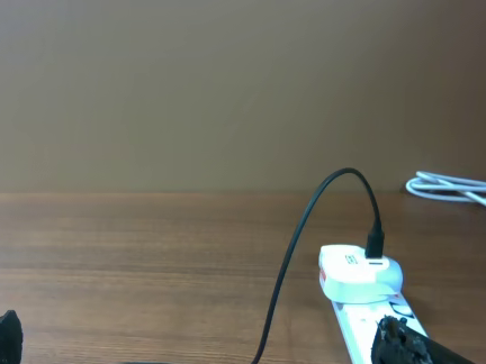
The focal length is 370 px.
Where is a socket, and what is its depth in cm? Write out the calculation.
Location: (361, 303)
Endpoints: (341, 328), (408, 303)
Apparent size = sqrt((408 - 341)^2 + (328 - 303)^2) = 72 px
True size: about 6.7 cm
Distance = focal length * true size / apparent size = 370 * 6.7 / 72 = 34.4 cm
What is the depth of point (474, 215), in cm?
52.8
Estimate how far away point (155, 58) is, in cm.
54.6
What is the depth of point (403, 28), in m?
0.507
